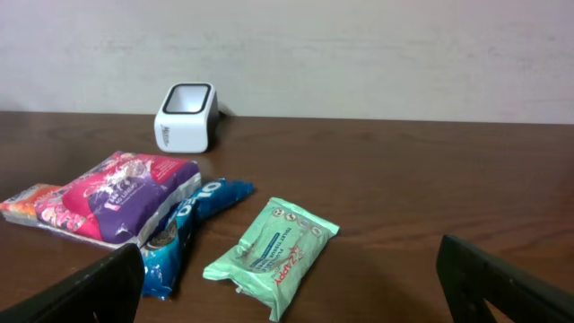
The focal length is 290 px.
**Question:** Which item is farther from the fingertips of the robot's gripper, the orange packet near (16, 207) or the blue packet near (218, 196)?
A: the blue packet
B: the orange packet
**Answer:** B

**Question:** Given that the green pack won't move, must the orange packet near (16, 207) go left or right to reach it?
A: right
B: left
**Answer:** A

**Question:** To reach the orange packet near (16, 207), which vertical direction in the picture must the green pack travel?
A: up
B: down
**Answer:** A

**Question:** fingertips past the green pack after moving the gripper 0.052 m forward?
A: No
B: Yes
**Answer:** A

